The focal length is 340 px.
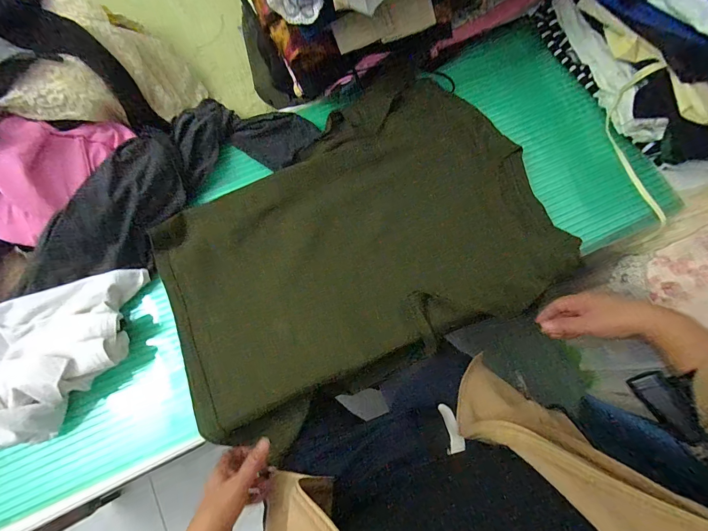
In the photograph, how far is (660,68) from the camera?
0.467 meters

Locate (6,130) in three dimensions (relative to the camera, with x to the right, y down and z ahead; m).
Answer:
(-0.434, -0.168, 0.425)

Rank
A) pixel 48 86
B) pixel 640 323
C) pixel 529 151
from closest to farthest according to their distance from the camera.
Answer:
pixel 640 323
pixel 48 86
pixel 529 151

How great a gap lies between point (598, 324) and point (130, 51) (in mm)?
747

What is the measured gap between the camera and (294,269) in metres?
0.540

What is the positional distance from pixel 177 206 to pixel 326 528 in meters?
0.443

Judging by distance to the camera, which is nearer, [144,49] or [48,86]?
[48,86]

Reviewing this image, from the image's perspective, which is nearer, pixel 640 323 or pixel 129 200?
pixel 640 323

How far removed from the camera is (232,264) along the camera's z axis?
514 millimetres

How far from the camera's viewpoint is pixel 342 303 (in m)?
0.544

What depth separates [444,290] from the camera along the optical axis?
525 millimetres

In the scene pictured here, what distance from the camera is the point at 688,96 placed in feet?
1.528

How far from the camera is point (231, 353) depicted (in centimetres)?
48.3

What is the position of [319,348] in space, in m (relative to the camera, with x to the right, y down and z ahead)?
(-0.053, 0.128, 0.526)

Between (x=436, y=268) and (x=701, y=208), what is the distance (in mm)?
401

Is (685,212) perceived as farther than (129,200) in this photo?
Yes

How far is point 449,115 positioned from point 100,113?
0.509 meters

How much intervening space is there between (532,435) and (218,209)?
0.477 m

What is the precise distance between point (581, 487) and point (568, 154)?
0.575 metres

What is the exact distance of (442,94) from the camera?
542 mm

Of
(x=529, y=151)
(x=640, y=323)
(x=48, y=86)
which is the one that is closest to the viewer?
(x=640, y=323)

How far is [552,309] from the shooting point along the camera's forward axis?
0.484 metres

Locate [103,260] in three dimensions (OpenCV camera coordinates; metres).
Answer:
(-0.336, -0.007, 0.456)
